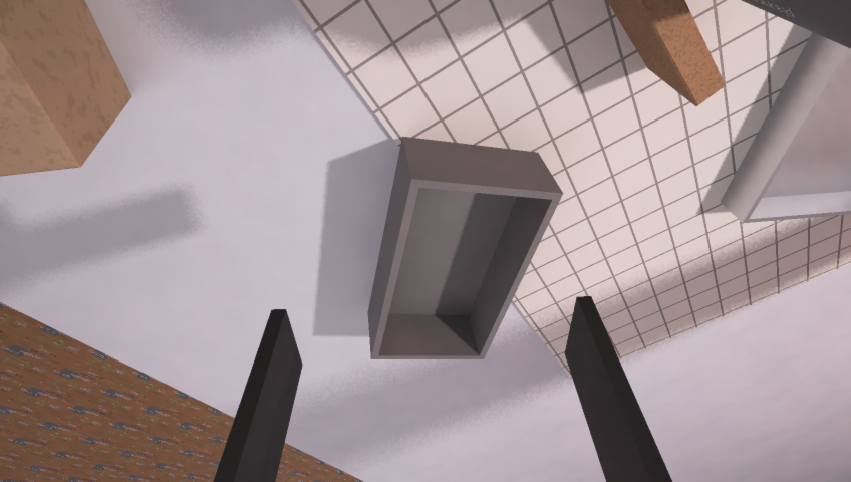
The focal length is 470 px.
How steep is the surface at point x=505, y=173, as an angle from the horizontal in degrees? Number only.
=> 90
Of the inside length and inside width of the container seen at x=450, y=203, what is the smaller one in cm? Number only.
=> 6.6
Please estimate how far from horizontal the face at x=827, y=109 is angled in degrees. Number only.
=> 0
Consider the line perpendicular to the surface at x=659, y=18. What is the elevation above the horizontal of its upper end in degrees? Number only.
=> 90
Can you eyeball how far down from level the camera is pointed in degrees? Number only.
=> 48
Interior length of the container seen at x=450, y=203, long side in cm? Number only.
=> 12.7
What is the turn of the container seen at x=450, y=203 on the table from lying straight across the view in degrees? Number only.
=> 78
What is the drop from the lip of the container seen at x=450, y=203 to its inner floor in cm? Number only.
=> 3.4
